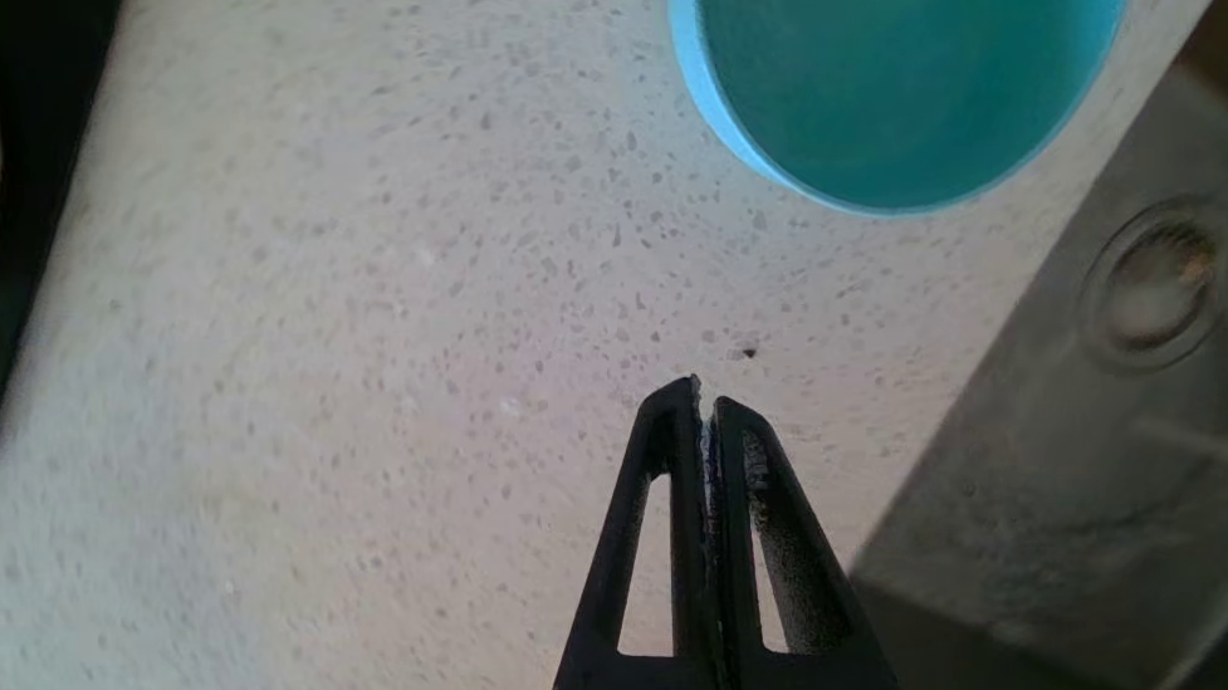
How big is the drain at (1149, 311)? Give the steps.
Physical size ≈ 11.0 cm
Opposite edges: (1146, 369), (1155, 206)
Apparent size = √((1155 - 1146)² + (369 - 206)²) = 163 px
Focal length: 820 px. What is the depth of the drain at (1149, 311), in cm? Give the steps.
Depth = focal length × physical size / apparent size = 820 × 11.0 / 163 = 55.3 cm
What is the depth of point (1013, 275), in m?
0.29
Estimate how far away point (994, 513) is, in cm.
58.7
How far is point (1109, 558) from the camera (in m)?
0.62
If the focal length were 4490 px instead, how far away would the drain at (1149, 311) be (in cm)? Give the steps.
Depth = focal length × physical size / apparent size = 4490 × 11.0 / 163 = 303.0 cm
